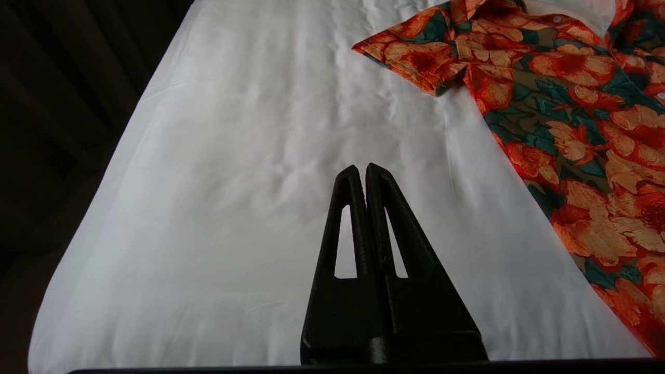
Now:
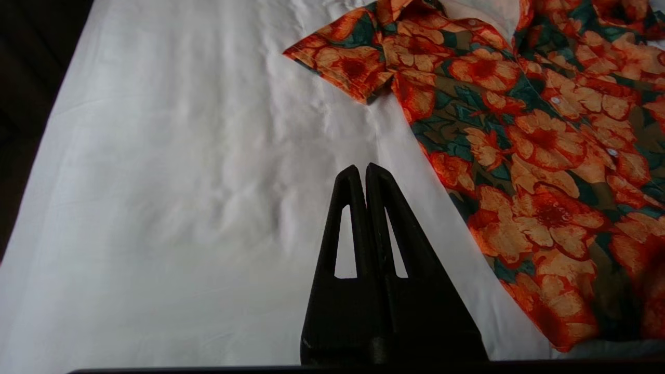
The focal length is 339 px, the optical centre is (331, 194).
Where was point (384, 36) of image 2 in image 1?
[457, 34]
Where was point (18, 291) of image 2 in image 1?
[93, 239]
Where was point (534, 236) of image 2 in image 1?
[639, 239]
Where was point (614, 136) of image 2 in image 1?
out of view
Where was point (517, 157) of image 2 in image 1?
[613, 153]
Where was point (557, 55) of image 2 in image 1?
[663, 51]
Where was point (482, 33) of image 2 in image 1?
[568, 30]
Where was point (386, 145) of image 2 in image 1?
[456, 135]
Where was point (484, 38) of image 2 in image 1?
[572, 34]
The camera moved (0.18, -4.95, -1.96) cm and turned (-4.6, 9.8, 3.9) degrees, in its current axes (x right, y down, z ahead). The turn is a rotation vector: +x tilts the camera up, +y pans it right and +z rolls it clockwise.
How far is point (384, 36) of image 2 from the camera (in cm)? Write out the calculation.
Same point in image 1: (457, 34)
Lens distortion: small
Without the rotation = (457, 34) rotated by (4.6, -9.8, -3.9) degrees = (386, 1)
Shift in y = 1 - 36 = -35 px
Pixels from centre = 1 - 194 = -193 px
Depth = (focal length * move down - pixels from centre * move ahead) / shift = (339 * (-4.95) - (-193) * (-1.96)) / (-35) = (-1678.05 - 378.28) / (-35) = -2056.33 / (-35) = 58.8 cm
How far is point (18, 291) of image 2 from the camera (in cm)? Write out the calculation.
Same point in image 1: (93, 239)
Lens distortion: small
Without the rotation = (93, 239) rotated by (4.6, -9.8, -3.9) degrees = (0, 237)
Shift in y = 237 - 291 = -54 px
Pixels from centre = 237 - 194 = 43 px
Depth = (focal length * move down - pixels from centre * move ahead) / shift = (339 * (-4.95) - 43 * (-1.96)) / (-54) = (-1678.05 - (-84.28)) / (-54) = -1593.77 / (-54) = 29.5 cm
